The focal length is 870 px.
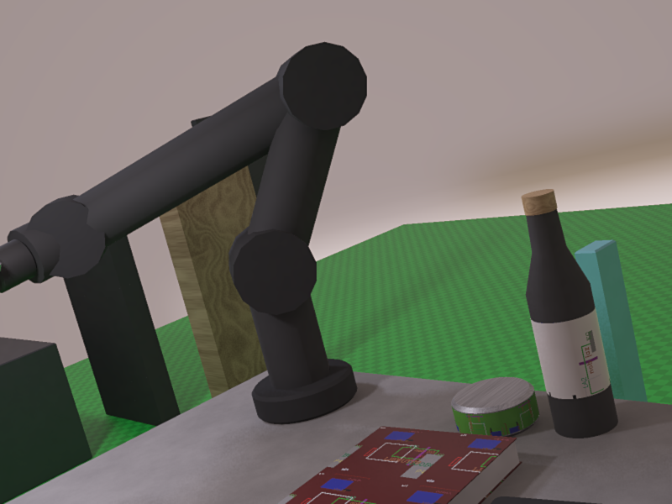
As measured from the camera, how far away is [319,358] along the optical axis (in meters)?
1.063

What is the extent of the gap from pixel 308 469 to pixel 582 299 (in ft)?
1.078

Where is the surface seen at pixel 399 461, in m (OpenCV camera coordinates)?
(0.059, 0.194, 0.804)

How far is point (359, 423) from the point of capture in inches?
38.82

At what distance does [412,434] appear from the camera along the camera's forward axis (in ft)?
2.811

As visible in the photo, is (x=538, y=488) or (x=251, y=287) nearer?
(x=538, y=488)

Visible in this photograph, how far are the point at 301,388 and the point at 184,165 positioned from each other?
12.04 inches

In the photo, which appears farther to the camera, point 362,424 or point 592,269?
point 592,269

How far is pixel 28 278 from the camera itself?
3.601 ft

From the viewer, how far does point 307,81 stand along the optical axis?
0.988 metres

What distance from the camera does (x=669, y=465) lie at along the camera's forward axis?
2.378 ft

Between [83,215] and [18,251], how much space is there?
0.297 feet

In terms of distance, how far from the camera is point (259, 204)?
1036mm

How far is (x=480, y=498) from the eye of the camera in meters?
0.745

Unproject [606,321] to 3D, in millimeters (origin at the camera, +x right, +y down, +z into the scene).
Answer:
(566, 145, 1824)

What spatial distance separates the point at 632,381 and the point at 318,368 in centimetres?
105.2

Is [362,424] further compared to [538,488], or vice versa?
[362,424]
